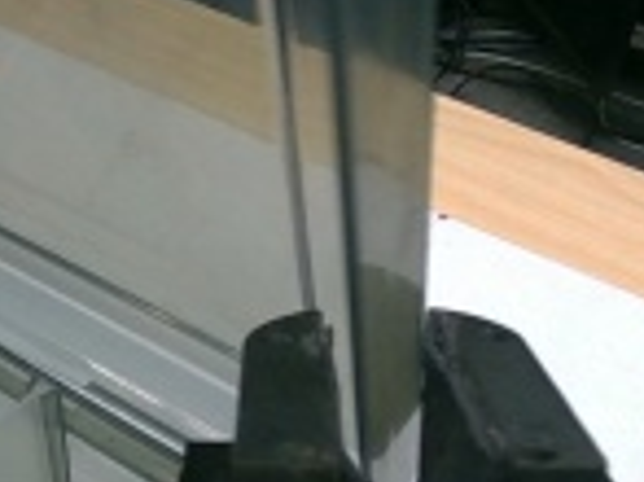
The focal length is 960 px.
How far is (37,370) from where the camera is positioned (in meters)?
0.136

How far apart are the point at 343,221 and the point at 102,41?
1.20 inches

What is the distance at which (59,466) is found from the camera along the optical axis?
0.459 feet

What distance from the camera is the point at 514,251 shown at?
24.4 cm

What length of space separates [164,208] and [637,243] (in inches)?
8.68

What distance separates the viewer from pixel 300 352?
0.293 ft

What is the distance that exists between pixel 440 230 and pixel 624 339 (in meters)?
0.054

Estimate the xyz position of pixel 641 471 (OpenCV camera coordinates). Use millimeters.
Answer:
(64, 46, 187)

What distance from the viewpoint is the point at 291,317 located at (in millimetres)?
95

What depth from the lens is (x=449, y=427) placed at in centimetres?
8.7

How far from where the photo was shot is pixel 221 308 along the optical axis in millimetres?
109

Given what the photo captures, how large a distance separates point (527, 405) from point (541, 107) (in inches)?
63.74

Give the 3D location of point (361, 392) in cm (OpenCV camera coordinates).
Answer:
(0.4, 1.5, 9.1)

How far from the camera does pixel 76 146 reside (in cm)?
10.7

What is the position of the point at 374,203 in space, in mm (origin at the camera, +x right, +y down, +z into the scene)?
(4, -3, 81)

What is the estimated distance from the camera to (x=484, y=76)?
171.5 cm
